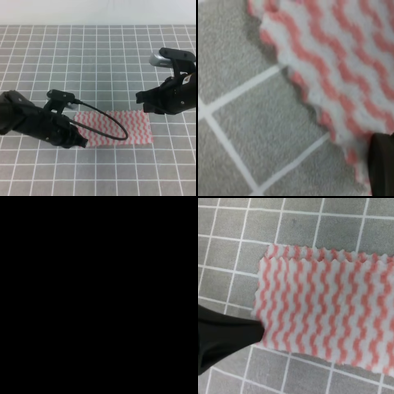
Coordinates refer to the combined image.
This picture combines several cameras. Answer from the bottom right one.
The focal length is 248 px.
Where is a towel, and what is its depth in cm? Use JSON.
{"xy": [353, 308], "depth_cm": 24.4}
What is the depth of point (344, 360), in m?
0.24
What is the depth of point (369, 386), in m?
0.23
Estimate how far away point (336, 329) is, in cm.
24.8
